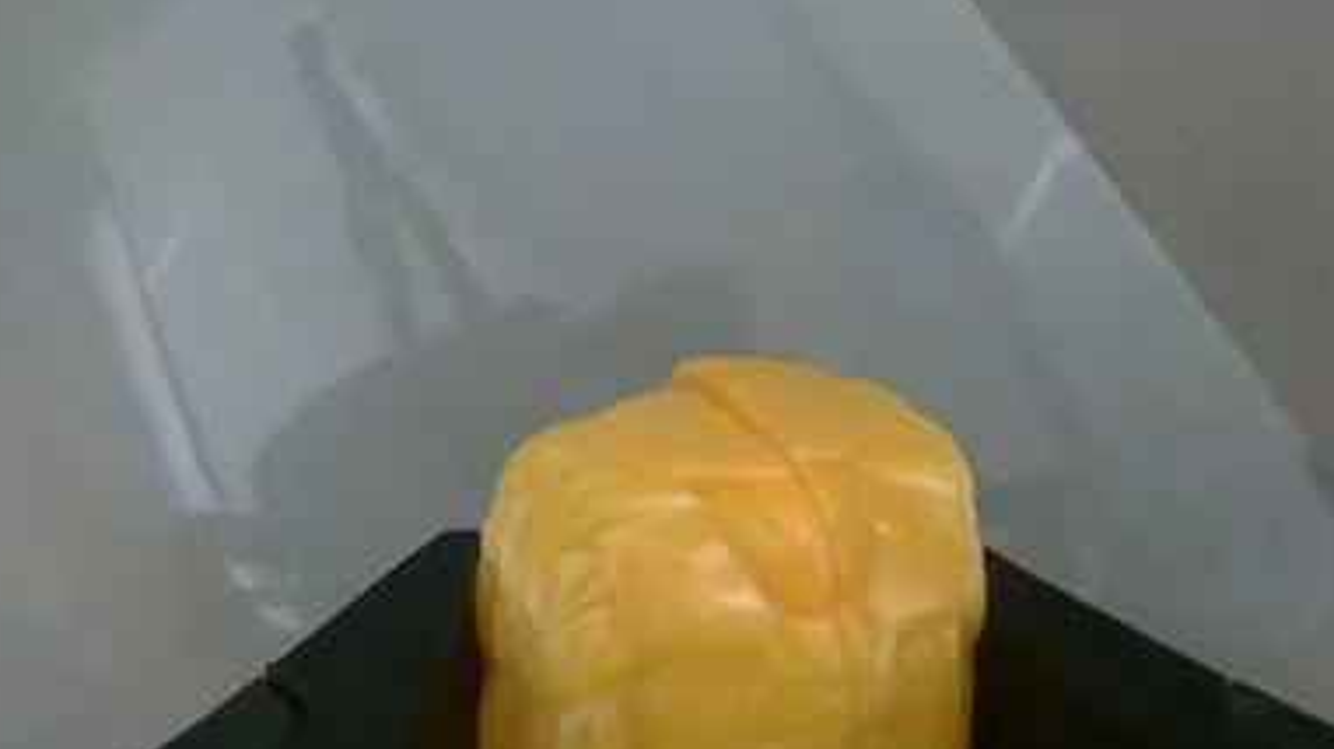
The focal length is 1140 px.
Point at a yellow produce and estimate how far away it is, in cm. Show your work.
Pixel: (730, 589)
Endpoints: (488, 691), (971, 691)
Apparent size = 971 − 488 = 483 px
Real size ≈ 3.7 cm
Distance = focal length × real size / apparent size = 1140 × 3.7 / 483 = 8.7 cm
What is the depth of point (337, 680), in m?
0.075
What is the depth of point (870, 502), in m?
0.084
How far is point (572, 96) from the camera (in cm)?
13.7
